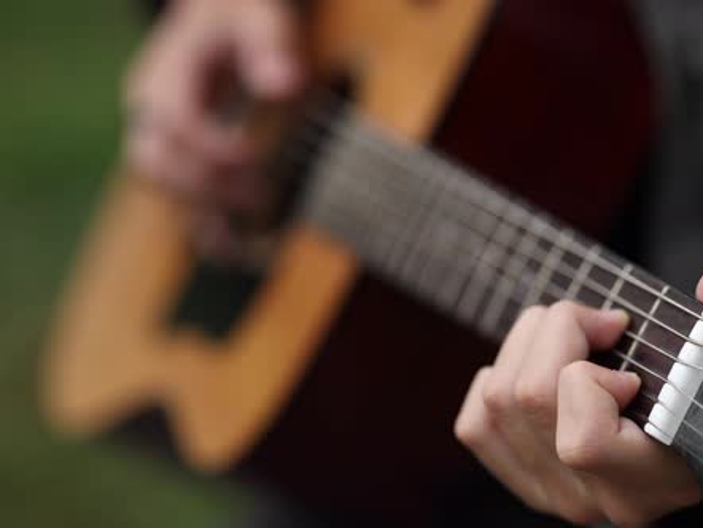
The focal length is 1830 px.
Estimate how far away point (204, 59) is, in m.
0.954
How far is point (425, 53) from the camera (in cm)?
81.4
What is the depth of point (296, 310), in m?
0.828
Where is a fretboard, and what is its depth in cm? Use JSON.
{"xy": [481, 244], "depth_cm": 70.0}
